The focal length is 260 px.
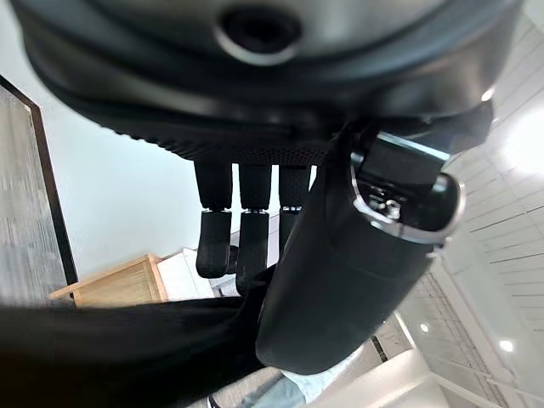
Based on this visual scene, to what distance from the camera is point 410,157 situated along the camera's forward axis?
66mm

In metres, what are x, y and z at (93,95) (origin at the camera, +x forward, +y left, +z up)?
(0.065, 0.048, 0.030)

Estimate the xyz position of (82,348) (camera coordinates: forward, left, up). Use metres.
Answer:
(0.115, 0.090, -0.061)

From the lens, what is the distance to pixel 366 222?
0.211 feet

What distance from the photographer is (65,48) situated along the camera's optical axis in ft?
0.199

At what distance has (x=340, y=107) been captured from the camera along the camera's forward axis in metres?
0.064

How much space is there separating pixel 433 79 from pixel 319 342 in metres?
0.085

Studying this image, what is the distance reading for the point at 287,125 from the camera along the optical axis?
7.0 cm

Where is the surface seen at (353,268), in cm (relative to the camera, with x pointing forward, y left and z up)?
(7.0, -1.9, -1.5)

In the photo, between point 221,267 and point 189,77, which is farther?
point 221,267

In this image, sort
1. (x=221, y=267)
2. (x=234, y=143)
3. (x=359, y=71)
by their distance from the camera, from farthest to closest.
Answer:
(x=221, y=267), (x=234, y=143), (x=359, y=71)

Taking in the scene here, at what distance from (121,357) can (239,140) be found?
11.0 cm

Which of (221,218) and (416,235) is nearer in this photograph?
(416,235)

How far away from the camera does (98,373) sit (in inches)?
4.36

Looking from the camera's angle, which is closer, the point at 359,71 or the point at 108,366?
the point at 359,71

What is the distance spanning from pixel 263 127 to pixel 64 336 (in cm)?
13.4

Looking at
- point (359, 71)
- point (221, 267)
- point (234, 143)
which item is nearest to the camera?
point (359, 71)

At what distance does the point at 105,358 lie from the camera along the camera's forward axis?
114 mm

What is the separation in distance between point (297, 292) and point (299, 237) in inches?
0.74

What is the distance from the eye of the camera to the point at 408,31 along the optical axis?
5.5 cm

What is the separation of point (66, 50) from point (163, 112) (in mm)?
25

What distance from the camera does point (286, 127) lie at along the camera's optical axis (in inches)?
2.78
